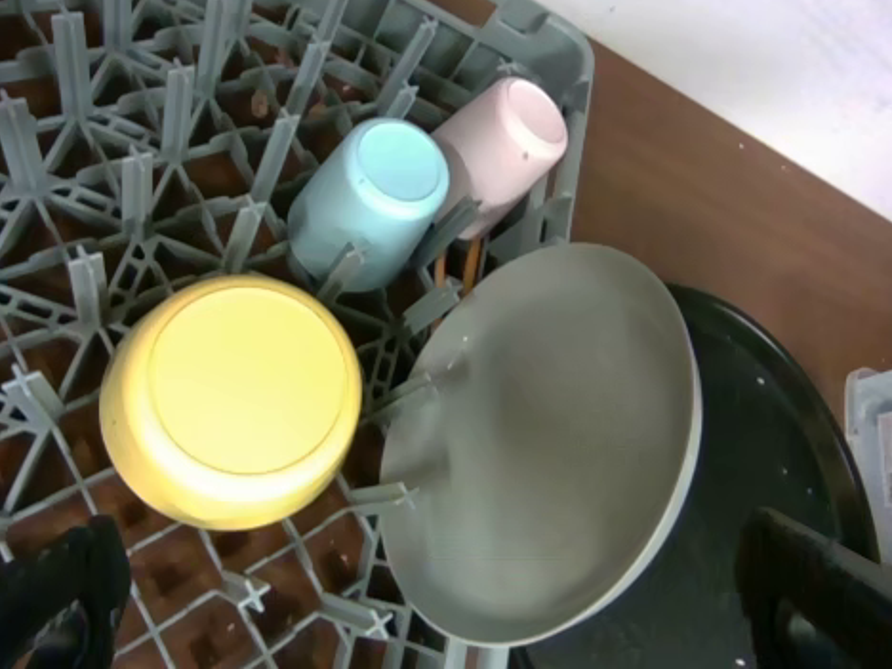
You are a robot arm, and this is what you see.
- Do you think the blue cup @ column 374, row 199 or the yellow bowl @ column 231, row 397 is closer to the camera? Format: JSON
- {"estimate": "yellow bowl"}
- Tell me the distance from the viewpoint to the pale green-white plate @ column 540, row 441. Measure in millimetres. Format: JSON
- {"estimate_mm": 292}
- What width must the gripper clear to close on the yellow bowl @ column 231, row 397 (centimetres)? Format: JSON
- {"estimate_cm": 11}
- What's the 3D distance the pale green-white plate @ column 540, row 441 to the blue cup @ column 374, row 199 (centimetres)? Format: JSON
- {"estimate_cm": 14}
